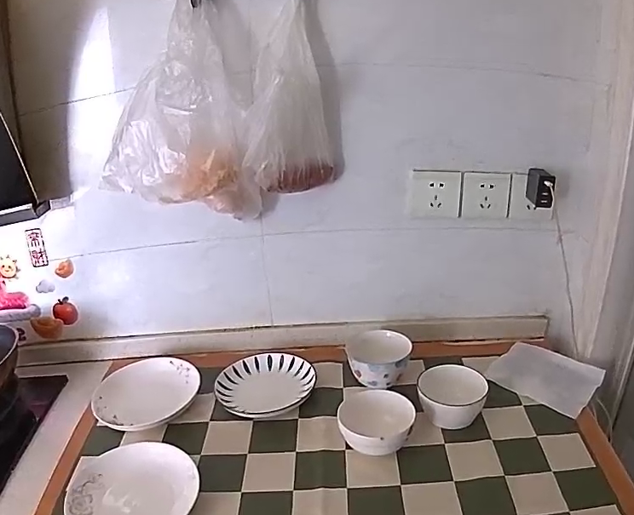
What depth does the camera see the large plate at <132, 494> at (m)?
I'd say 0.716 meters.
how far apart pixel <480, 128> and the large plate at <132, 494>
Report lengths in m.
Just about 0.848 meters.
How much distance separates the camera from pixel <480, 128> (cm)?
90.9 centimeters or so.
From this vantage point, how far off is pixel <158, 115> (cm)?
About 78.9 centimeters from the camera.
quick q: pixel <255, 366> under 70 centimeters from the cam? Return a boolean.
false
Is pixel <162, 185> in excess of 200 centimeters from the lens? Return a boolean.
false
